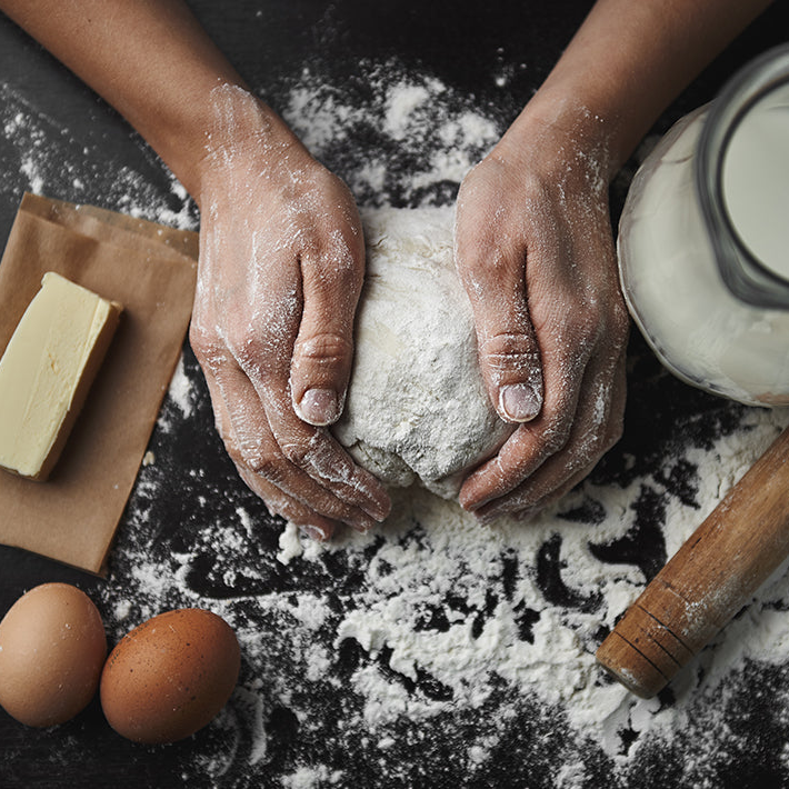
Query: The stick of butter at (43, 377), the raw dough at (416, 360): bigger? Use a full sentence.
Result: Physically, out of the raw dough at (416, 360) and the stick of butter at (43, 377), the larger is the raw dough.
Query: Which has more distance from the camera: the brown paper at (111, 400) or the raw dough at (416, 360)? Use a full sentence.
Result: Of the pair the raw dough at (416, 360) and the brown paper at (111, 400), the one farther out is the brown paper.
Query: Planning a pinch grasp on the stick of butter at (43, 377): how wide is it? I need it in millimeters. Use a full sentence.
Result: The physical width of the stick of butter at (43, 377) comes out to 39 mm.
